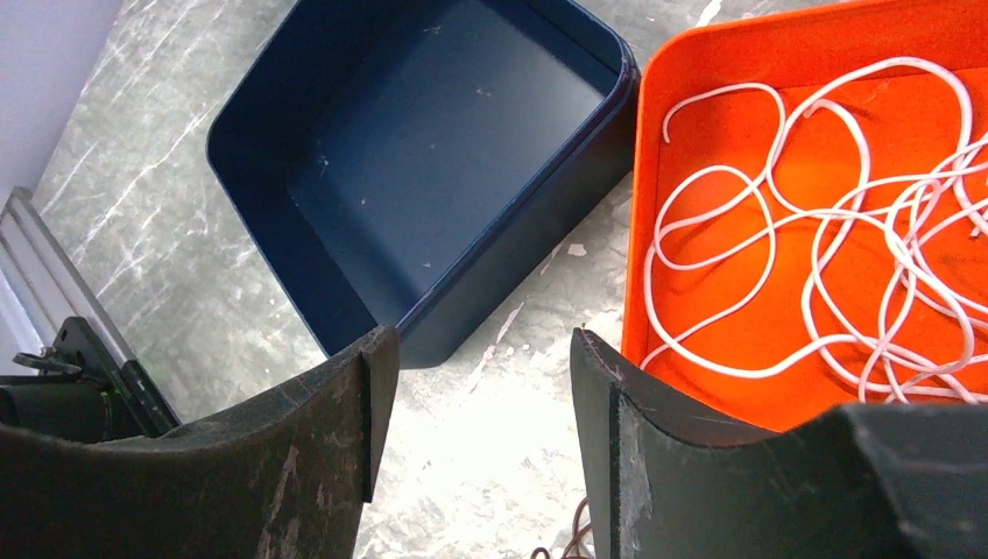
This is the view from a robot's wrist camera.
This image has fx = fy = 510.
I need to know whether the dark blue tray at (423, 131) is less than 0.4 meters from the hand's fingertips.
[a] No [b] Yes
b
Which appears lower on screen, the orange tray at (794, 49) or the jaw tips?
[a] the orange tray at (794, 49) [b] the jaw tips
b
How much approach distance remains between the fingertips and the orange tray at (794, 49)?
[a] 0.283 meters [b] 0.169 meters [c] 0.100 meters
c
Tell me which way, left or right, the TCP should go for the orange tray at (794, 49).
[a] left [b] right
b
